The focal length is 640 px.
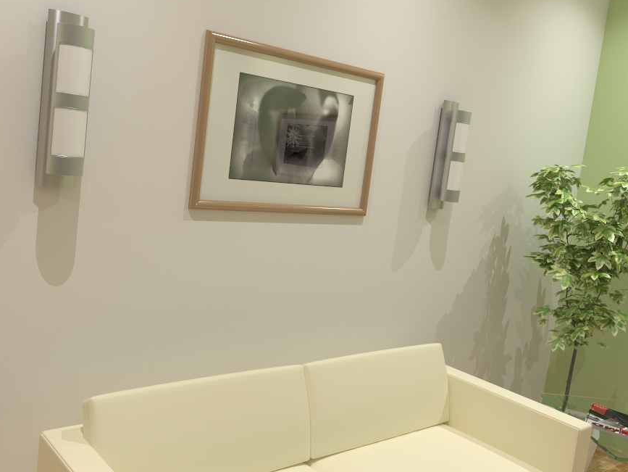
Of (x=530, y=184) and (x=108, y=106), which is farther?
(x=530, y=184)

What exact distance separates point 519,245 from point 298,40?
2.20 metres

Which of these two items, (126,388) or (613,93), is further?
(613,93)

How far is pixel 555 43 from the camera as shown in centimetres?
406

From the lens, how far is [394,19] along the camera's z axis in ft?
10.2

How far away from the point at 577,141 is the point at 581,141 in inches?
1.9

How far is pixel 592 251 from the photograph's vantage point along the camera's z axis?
408 cm

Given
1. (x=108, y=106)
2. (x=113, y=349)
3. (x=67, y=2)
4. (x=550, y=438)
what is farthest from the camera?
(x=550, y=438)

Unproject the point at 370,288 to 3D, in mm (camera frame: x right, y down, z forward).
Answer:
(290, 269, 3332)

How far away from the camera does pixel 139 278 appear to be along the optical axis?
2.46 m

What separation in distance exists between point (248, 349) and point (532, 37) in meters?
2.54

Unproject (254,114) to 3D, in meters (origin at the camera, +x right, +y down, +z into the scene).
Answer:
(-0.25, -0.51, 2.67)

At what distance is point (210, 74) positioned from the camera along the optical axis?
2.48 meters

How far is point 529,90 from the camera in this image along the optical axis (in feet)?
13.0

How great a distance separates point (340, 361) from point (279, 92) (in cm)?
119

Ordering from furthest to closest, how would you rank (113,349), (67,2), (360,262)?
(360,262)
(113,349)
(67,2)

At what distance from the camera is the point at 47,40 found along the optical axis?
2.06 meters

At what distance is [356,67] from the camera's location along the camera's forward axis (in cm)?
297

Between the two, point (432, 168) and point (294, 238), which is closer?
point (294, 238)

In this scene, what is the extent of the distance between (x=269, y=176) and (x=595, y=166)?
8.92 feet

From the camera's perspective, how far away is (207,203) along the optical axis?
8.44 ft

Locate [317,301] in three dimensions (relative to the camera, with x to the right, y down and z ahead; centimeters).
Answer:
(2, 32, 310)

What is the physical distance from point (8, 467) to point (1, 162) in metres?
1.08
